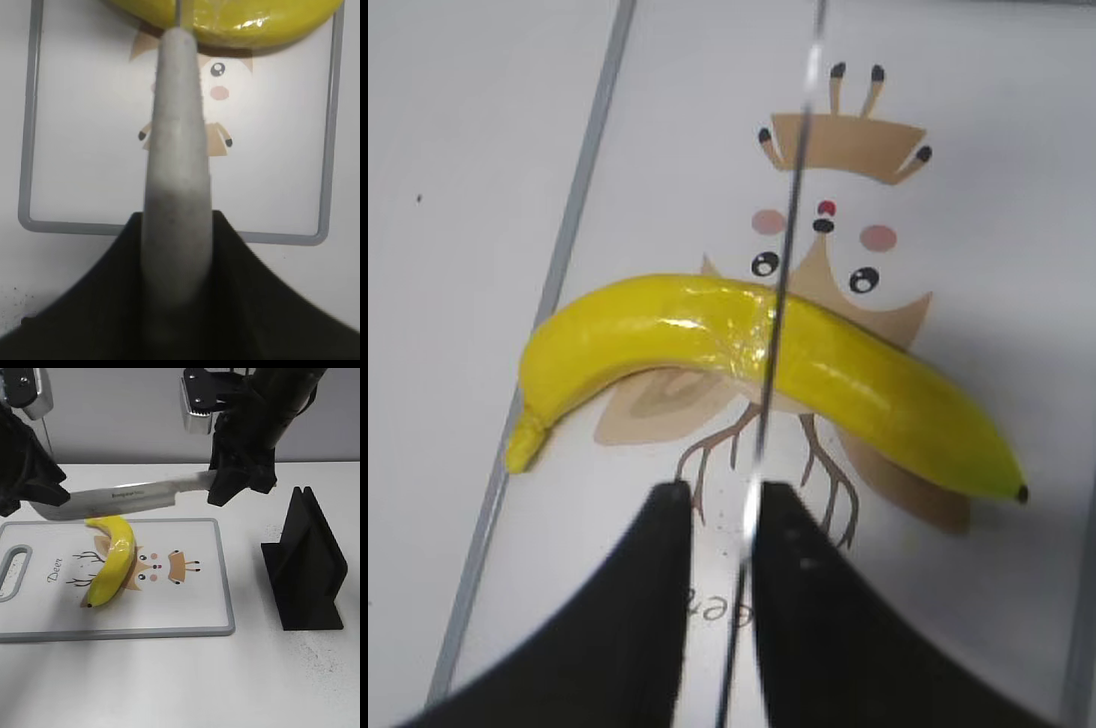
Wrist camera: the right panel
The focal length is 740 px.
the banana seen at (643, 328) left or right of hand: left
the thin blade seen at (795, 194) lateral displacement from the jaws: 3.1 cm to the right
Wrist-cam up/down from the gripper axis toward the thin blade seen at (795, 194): up
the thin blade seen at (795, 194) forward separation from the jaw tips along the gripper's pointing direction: 18.9 cm
